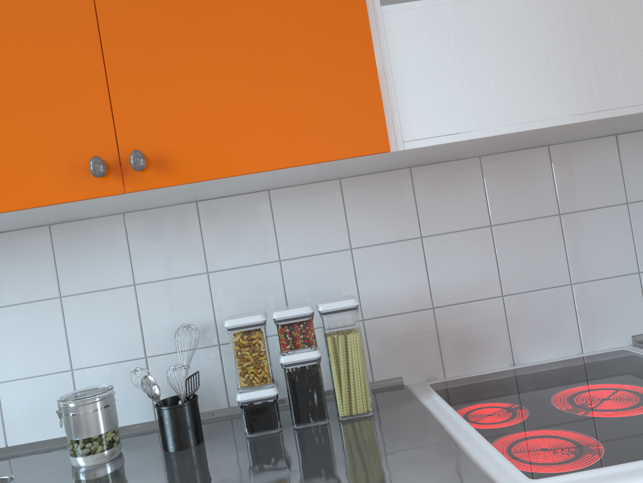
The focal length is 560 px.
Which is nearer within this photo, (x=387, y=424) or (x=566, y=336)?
(x=387, y=424)

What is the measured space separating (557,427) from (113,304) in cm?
104

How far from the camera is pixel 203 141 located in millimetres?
1070

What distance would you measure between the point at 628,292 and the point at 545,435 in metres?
0.69

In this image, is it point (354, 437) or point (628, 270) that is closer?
point (354, 437)

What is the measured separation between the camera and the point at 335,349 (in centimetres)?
122

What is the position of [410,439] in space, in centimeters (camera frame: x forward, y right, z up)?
(105, 20, -39)

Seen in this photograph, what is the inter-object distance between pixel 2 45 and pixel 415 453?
1074mm

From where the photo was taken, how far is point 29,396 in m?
1.40

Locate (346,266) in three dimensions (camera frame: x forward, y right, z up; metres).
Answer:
(1.44, 0.11, -0.08)

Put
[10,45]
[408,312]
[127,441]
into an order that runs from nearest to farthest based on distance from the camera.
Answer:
[10,45] < [127,441] < [408,312]

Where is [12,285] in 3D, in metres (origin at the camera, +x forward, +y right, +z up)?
(1.40, -0.74, -0.13)

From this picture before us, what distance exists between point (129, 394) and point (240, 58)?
0.87 m

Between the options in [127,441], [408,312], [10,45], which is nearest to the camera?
[10,45]

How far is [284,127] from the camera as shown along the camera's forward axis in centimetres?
108

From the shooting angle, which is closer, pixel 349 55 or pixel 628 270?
pixel 349 55

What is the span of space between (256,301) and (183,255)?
0.72 ft

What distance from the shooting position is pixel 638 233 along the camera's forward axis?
148 cm

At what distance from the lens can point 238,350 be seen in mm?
1215

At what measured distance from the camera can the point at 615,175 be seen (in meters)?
1.48

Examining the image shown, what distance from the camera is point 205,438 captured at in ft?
4.14

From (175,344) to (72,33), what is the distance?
2.40ft

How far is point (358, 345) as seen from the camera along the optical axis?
4.03 feet
